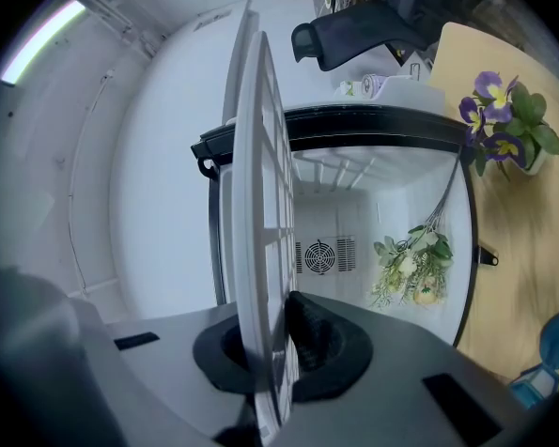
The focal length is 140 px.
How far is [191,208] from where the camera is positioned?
2.415 ft

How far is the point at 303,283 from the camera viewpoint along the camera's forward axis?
386 millimetres

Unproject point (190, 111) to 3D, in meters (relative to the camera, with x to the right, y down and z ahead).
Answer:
(-0.649, -0.803, 0.775)

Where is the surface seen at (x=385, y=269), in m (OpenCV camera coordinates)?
(0.218, 0.094, 0.241)

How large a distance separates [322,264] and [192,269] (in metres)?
0.733

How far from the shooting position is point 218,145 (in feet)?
0.586

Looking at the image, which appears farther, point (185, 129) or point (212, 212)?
point (185, 129)

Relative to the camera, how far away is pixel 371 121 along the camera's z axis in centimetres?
13.5

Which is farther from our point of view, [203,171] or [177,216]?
[177,216]

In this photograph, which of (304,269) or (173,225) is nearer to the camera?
(304,269)

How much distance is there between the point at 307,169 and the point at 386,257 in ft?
0.777

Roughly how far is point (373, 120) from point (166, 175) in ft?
3.633

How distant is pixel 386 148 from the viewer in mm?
162

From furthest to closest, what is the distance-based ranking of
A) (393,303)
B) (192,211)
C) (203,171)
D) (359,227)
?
(192,211) > (359,227) > (393,303) > (203,171)

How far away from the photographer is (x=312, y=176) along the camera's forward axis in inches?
10.28

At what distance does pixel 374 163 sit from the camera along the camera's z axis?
8.00 inches

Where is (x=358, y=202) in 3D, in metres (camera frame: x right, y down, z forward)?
(0.218, -0.060, 0.358)

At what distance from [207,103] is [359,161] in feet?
3.598

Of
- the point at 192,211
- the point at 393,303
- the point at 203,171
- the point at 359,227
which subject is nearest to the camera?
the point at 203,171

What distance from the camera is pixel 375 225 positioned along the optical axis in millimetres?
348

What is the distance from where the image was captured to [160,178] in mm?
805

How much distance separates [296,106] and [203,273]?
0.833 m

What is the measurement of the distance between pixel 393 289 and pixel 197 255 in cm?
85.1
